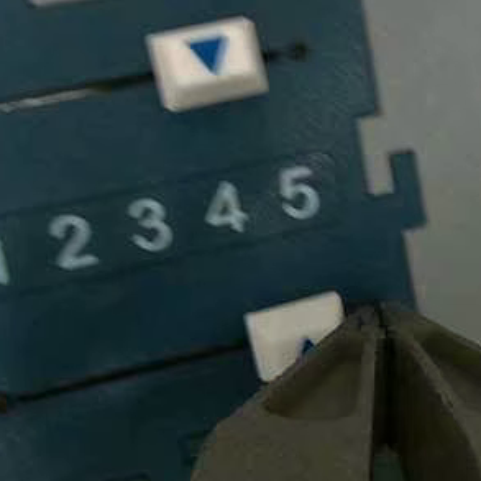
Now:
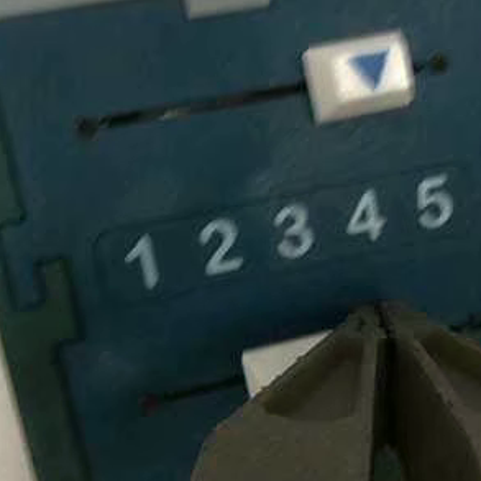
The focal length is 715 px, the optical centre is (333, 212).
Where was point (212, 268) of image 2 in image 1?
[67, 263]
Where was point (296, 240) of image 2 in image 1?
[154, 233]
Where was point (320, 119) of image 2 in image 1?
[167, 107]
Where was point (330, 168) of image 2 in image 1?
[185, 158]
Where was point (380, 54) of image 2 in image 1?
[226, 41]
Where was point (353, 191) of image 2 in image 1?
[211, 182]
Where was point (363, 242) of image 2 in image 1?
[227, 234]
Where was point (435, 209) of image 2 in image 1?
[302, 199]
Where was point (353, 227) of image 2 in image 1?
[215, 219]
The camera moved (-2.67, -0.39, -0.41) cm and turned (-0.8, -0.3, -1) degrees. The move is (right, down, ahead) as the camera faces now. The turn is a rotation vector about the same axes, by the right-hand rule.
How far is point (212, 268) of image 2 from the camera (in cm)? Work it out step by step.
Match in image 1: (67, 263)
Lens distortion: small
Without the rotation = (67, 263) rotated by (0.8, 0.3, 1) degrees = (71, 248)
Disparity in x = 71 - 212 = -141 px
Pixels from centre = 71 - 333 = -262 px
Depth = (focal length * move right - pixels from centre * move ahead) / disparity = (715 * (-2.67) - (-262) * (-0.41)) / (-141) = (-1909.05 - 107.42) / (-141) = -2016.47 / (-141) = 14.3 cm
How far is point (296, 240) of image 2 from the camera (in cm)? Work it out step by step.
Match in image 1: (154, 233)
Lens distortion: small
Without the rotation = (154, 233) rotated by (0.8, 0.3, 1) degrees = (158, 220)
Disparity in x = 158 - 296 = -138 px
Pixels from centre = 158 - 333 = -175 px
Depth = (focal length * move right - pixels from centre * move ahead) / disparity = (715 * (-2.67) - (-175) * (-0.41)) / (-138) = (-1909.05 - 71.75) / (-138) = -1980.8 / (-138) = 14.4 cm
